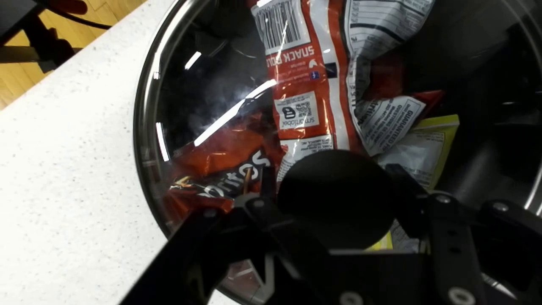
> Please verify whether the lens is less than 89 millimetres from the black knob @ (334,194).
No
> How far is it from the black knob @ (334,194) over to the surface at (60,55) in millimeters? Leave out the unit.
404
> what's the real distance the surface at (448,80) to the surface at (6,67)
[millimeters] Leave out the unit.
1608
